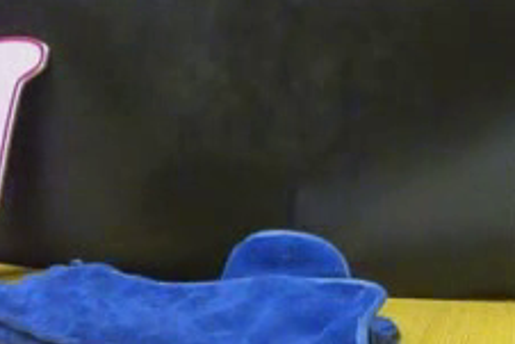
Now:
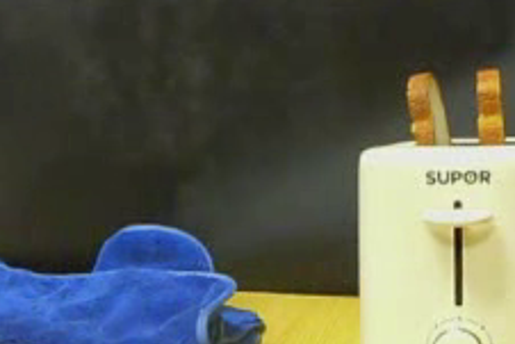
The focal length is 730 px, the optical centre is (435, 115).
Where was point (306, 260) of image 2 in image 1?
[428, 265]
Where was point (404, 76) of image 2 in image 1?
out of view
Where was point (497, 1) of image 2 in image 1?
out of view
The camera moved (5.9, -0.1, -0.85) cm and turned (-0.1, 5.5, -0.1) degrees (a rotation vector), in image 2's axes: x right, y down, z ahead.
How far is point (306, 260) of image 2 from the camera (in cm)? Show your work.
Match in image 1: (428, 265)
Lens distortion: too large to triangulate
Depth ~ 69.6 cm
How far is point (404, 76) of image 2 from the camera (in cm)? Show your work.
Match in image 1: out of view, so can't triangulate
Depth ~ 67.2 cm
